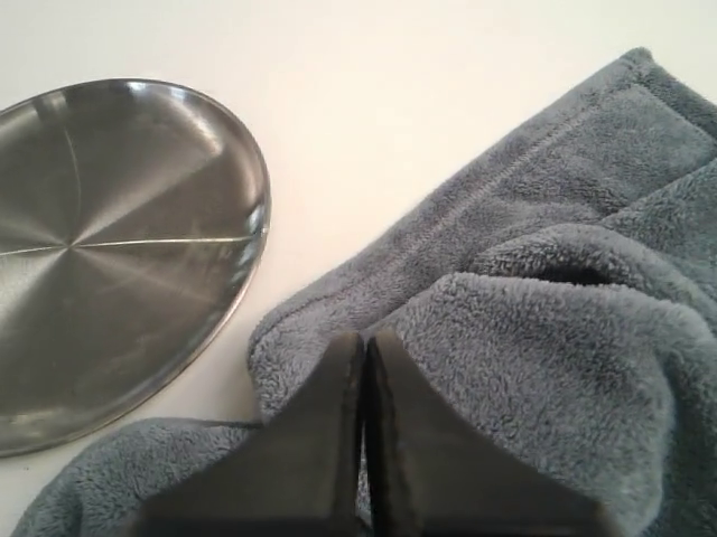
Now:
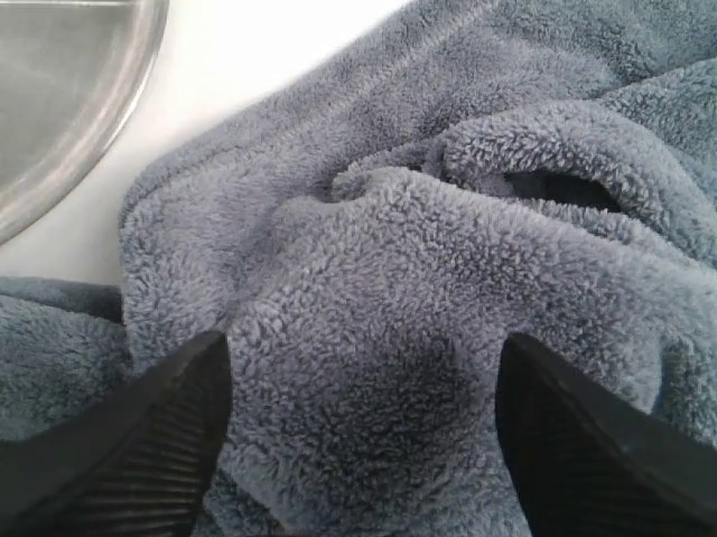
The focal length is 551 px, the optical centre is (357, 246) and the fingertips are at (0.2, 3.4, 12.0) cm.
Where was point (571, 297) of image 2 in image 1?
[579, 328]
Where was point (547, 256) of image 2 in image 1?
[556, 302]
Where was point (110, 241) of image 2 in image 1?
[232, 385]
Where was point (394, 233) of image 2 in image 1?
[449, 308]
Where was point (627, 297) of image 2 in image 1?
[618, 319]
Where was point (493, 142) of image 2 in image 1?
[510, 254]
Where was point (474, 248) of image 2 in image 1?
[506, 308]
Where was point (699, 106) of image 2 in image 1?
[665, 219]
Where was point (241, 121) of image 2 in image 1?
[326, 279]
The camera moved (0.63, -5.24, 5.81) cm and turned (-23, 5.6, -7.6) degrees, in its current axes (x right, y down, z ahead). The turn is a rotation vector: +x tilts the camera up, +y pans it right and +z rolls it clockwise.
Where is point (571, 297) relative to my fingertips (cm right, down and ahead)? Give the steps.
Same point in image 1: (579, 328)
Lens distortion: small
Corrected for the turn = (579, 328) rotated by (23, -5.6, 7.6) degrees = (523, 130)
Parallax in y = 130 - 297 = -167 px
Pixels from centre = 130 - 246 = -116 px
Depth = (focal length × move down - pixels from centre × move ahead) / parallax = (551 × (-5.24) - (-116) × 5.81) / (-167) = (-2887.24 - (-673.96)) / (-167) = -2213.28 / (-167) = 13.3 cm
Right of the camera = (x - centre x) × depth / focal length = (571 - 357) × 13.3 / 551 = 5.2 cm
Down from the camera = (y - centre y) × depth / focal length = (297 - 246) × 13.3 / 551 = 1.2 cm
Offset = (right, down, depth) - fingertips = (5.2, 1.2, 13.3) - (0.2, 3.4, 12.0) = (5.0, -2.2, 1.3) cm
Between the fingers? no
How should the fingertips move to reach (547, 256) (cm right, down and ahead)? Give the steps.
Same point in image 1: (556, 302)
Lens distortion: small
Corrected for the turn = (556, 302) rotated by (23, -5.6, 7.6) degrees = (508, 101)
Parallax in y = 101 - 256 = -155 px
Pixels from centre = 101 - 246 = -145 px
Depth = (focal length × move down - pixels from centre × move ahead) / parallax = (551 × (-5.24) - (-145) × 5.81) / (-155) = (-2887.24 - (-842.45)) / (-155) = -2044.79 / (-155) = 13.2 cm
Right of the camera = (x - centre x) × depth / focal length = (547 - 357) × 13.2 / 551 = 4.6 cm
Down from the camera = (y - centre y) × depth / focal length = (256 - 246) × 13.2 / 551 = 0.2 cm
Offset = (right, down, depth) - fingertips = (4.6, 0.2, 13.2) - (0.2, 3.4, 12.0) = (4.4, -3.2, 1.2) cm
Between the fingers? no
